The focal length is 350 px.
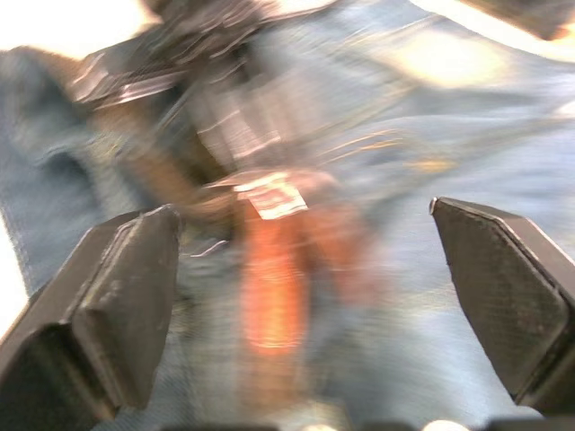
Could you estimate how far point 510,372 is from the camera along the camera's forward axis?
0.070 meters

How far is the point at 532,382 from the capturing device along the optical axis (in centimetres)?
6.5

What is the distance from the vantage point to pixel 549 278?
2.38 inches

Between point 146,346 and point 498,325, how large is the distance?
7.3 centimetres

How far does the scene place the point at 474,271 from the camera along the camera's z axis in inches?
3.23

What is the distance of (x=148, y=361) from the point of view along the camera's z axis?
0.235ft

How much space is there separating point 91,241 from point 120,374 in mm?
27

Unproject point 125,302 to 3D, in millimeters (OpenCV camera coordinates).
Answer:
(-30, 17, 65)

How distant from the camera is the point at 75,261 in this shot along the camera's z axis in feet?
0.217

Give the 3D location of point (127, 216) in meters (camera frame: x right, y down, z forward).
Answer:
(-0.038, 0.001, 0.083)

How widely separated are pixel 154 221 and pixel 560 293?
0.083 metres

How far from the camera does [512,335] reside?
6.9 cm

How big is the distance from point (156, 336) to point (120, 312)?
16 mm

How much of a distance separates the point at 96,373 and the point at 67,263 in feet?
0.071

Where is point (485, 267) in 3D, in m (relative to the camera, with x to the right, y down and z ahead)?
(0.044, 0.012, 0.078)

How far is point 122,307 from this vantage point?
0.064m

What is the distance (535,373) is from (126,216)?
0.296ft

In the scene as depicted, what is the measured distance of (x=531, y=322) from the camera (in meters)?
0.064
